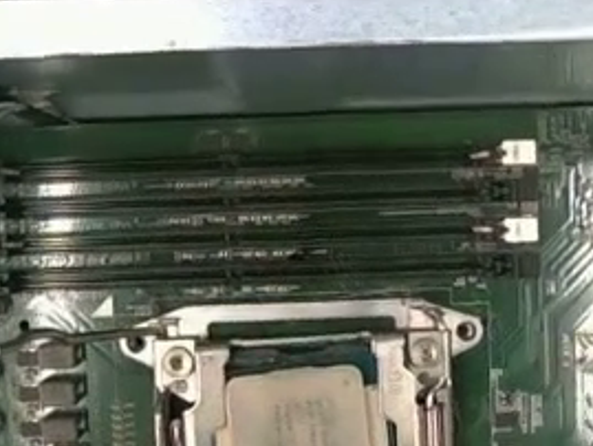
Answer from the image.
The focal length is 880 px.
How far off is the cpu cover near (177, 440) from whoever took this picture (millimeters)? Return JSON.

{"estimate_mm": 244}

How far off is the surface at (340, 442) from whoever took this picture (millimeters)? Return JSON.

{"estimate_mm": 242}

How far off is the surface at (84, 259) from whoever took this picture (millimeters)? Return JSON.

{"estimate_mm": 246}

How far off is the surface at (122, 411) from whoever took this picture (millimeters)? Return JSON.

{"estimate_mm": 249}

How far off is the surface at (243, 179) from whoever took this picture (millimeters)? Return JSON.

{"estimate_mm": 247}

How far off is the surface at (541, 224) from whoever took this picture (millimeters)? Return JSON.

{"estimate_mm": 250}

